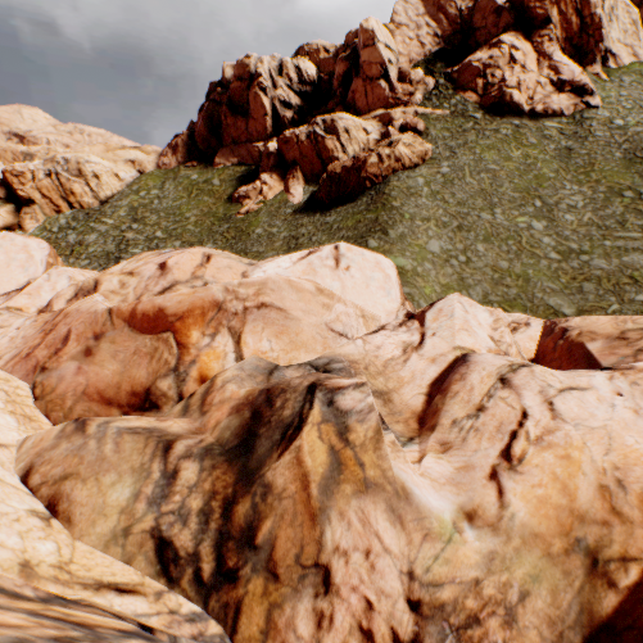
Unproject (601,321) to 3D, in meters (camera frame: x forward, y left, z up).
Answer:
(13.42, -9.49, -0.02)

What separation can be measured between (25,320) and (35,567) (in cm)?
992

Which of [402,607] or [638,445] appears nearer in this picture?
[402,607]

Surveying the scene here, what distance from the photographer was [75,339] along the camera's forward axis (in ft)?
34.3

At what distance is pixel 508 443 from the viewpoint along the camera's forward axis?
23.3ft

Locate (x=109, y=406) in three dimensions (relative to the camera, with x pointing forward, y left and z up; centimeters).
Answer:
(907, 457, -187)

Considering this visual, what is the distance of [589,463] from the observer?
6.42m

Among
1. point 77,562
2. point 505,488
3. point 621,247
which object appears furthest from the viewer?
point 621,247

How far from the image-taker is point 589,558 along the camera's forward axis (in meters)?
5.50

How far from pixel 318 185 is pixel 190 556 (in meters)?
42.6

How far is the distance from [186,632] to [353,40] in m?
65.0

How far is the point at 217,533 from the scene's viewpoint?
6.23 metres

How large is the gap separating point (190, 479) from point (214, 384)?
250cm

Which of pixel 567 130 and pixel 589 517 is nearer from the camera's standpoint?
pixel 589 517

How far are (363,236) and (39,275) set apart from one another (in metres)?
21.1

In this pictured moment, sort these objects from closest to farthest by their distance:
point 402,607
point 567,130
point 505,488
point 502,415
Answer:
point 402,607 < point 505,488 < point 502,415 < point 567,130

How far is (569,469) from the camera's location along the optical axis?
21.2 feet

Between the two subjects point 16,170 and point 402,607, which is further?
point 16,170

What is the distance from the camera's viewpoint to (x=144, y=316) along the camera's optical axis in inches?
386

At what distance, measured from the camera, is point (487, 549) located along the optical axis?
5799 mm

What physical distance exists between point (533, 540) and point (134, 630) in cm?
548

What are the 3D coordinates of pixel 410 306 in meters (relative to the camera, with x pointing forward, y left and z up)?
(14.40, -3.15, 0.50)

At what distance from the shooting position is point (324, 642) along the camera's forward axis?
16.9ft
